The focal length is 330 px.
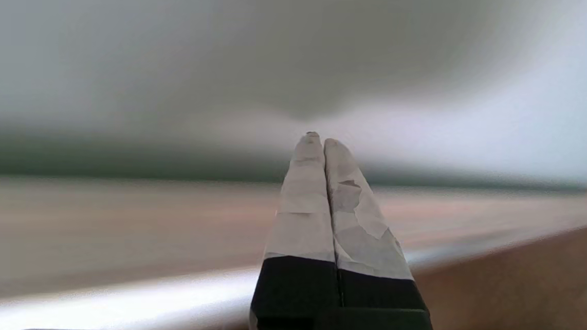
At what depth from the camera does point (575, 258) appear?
63.3 centimetres

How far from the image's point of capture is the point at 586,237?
622mm

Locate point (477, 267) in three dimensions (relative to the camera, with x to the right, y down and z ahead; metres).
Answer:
(0.424, 0.237, 0.763)

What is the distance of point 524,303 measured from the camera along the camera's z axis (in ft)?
2.28

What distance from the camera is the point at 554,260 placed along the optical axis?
658 mm

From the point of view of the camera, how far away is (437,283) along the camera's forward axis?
834mm

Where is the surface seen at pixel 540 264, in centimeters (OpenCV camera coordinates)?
(50.5, 20.4, 67.4)

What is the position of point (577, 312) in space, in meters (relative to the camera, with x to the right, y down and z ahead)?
(0.539, 0.281, 0.628)

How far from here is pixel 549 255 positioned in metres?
0.66

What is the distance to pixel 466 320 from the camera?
30.69 inches

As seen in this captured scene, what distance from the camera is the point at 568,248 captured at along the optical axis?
642mm

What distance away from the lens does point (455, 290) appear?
2.631ft
